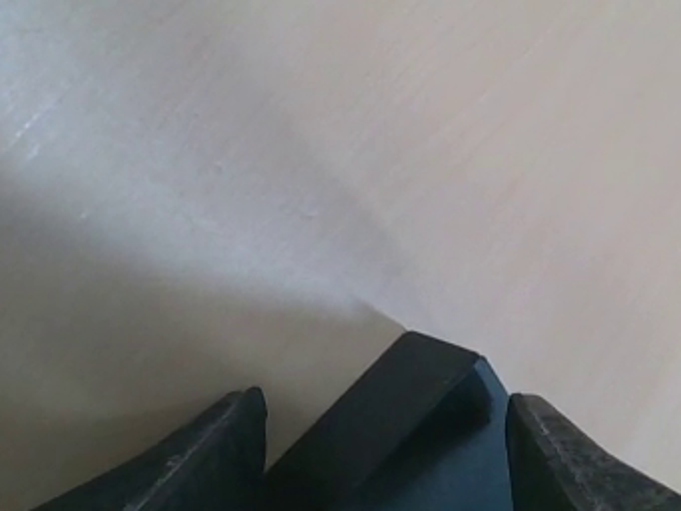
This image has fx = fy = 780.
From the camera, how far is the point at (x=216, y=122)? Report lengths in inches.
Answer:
about 5.5 in
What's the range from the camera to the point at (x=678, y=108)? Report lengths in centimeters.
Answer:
about 20.2 cm
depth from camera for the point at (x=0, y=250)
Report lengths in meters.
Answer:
about 0.126 m
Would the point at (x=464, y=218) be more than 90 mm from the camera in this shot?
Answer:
yes
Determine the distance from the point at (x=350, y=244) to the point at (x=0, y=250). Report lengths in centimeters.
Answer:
about 6.2 cm
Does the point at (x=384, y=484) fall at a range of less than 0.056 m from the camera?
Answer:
no
